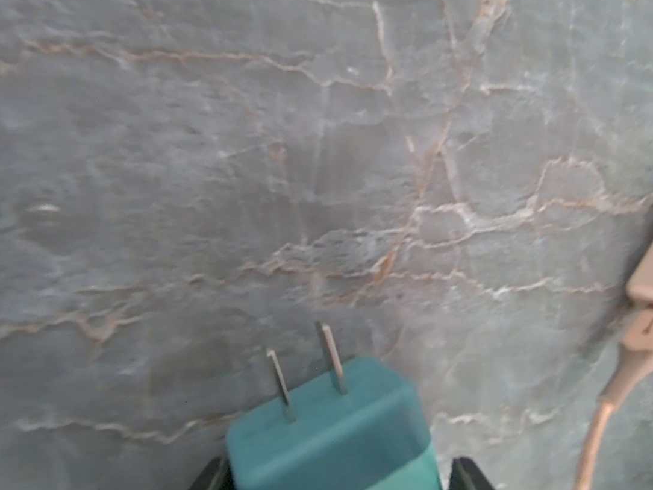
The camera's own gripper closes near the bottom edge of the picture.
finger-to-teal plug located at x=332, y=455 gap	0.8 in
